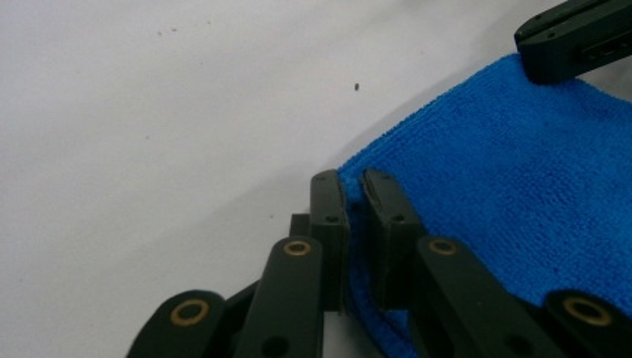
Question: Using depth, how far is the surface at x=196, y=181 from the surface at x=100, y=282?
Answer: approximately 0.041 metres

Question: Using depth, how far is the surface at x=173, y=276 from the surface at x=455, y=106?
Answer: approximately 0.115 metres

Question: Using depth, how far is the surface at x=510, y=251 from the surface at x=574, y=264?
Answer: approximately 0.019 metres

Question: Judge whether the surface at x=455, y=106 lies more than 0.2 metres away from the camera. Write 1 for yes and 0 for no.
Answer: 0

